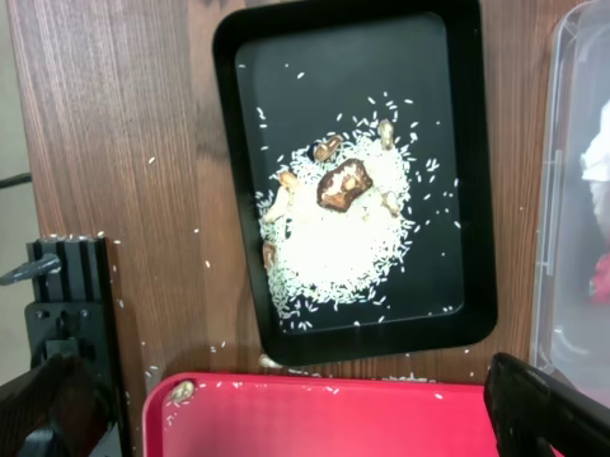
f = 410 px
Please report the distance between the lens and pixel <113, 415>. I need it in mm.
333 mm
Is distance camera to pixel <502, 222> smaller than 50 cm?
yes
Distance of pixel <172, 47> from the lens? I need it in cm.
31.8 cm
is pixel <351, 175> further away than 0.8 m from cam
no
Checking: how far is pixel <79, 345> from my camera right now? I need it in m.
0.344 m
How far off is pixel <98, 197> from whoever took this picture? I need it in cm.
34.0 cm
